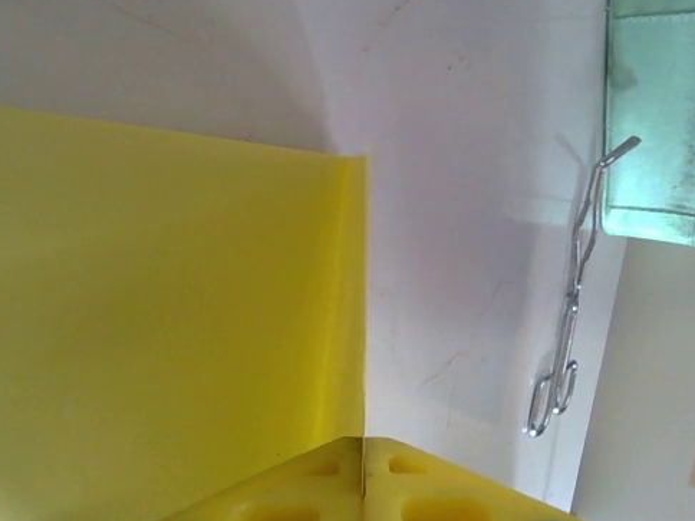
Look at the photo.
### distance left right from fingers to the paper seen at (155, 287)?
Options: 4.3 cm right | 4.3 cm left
4.3 cm left

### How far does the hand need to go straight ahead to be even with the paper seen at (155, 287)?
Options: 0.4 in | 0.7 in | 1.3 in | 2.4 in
1.3 in

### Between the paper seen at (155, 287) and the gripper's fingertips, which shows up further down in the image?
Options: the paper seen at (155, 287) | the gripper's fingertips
the gripper's fingertips

